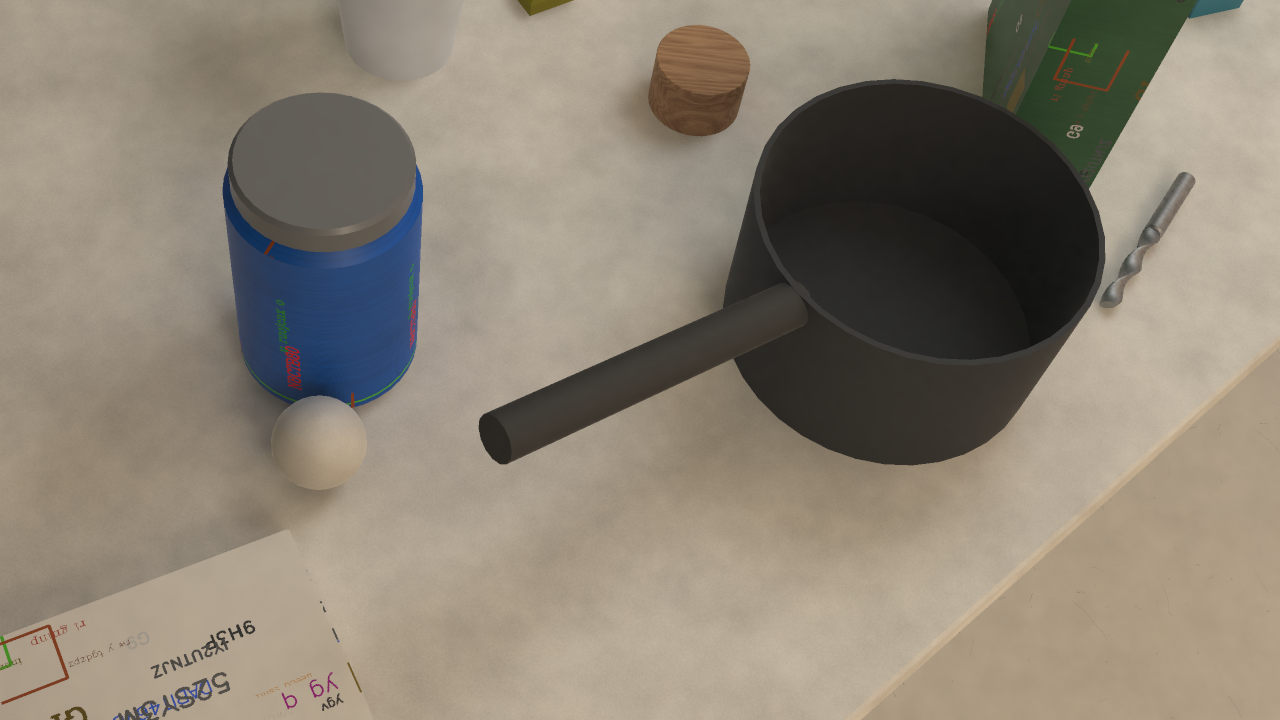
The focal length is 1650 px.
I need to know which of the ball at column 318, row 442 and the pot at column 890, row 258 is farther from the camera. the pot
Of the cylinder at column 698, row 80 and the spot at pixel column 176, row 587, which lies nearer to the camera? the spot at pixel column 176, row 587
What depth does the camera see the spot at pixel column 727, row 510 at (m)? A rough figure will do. 0.78 m
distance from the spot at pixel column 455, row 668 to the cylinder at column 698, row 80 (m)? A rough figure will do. 0.35 m
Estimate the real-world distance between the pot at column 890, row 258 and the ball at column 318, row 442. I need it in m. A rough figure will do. 0.33 m
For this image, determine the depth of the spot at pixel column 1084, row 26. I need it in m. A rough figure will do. 0.80 m
